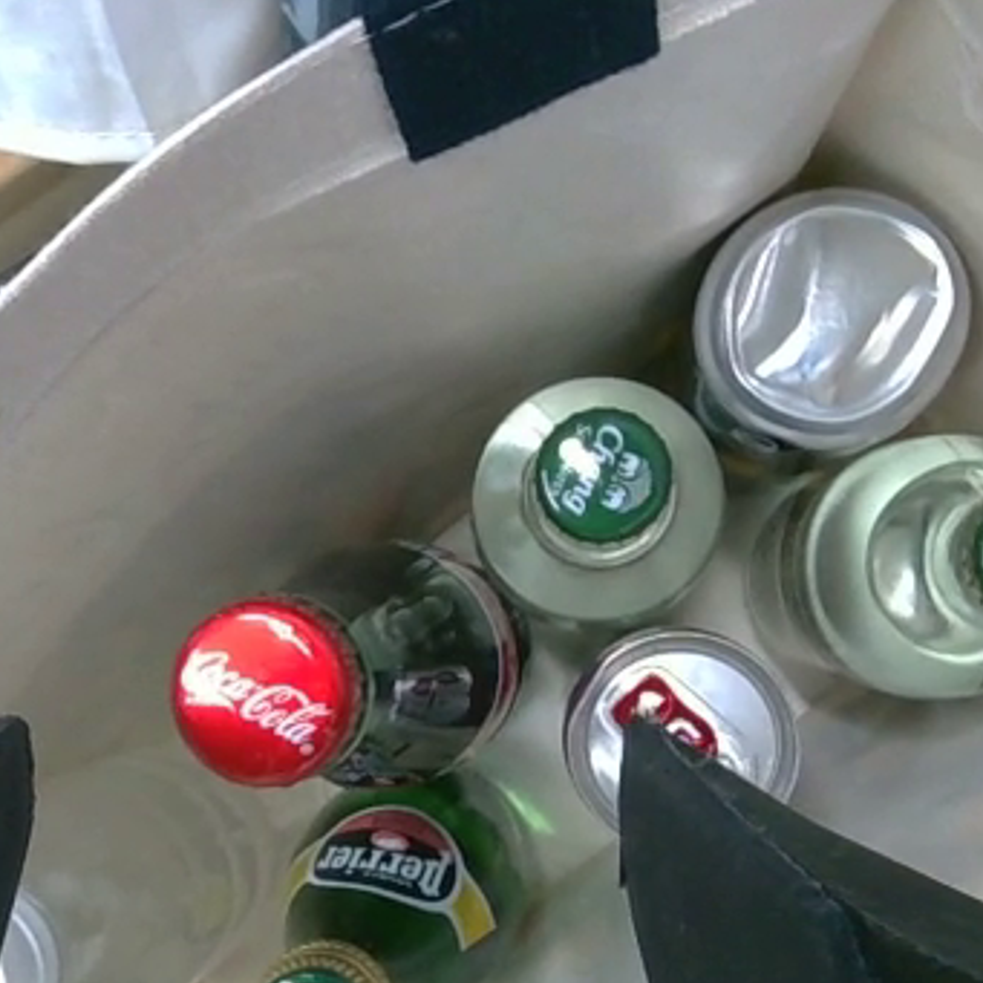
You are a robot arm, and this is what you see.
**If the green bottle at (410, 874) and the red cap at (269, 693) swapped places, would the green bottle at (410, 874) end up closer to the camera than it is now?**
yes

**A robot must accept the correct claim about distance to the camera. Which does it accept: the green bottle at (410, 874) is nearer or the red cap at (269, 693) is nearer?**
the red cap is nearer

